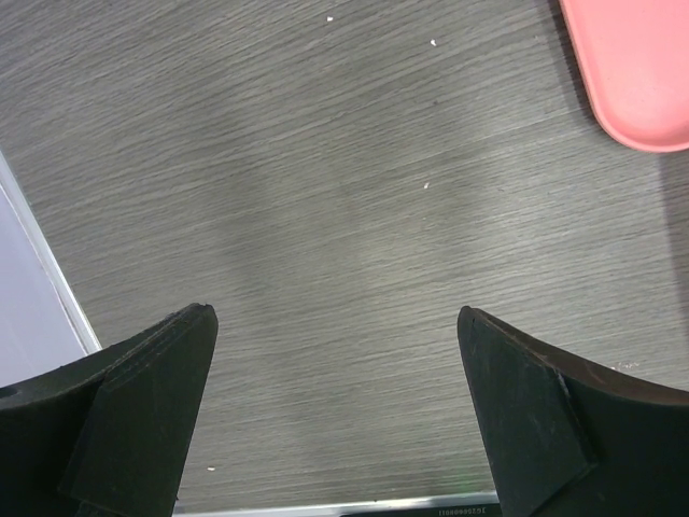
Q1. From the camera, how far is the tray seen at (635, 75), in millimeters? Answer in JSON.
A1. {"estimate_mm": 197}

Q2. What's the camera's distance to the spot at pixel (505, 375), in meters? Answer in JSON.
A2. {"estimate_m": 0.108}

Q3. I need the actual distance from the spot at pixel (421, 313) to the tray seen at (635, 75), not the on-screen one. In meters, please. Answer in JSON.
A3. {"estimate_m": 0.163}

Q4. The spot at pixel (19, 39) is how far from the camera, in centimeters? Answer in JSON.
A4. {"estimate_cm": 26.0}

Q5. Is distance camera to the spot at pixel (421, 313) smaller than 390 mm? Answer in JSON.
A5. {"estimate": true}

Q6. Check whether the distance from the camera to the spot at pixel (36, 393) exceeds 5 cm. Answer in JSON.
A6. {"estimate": true}

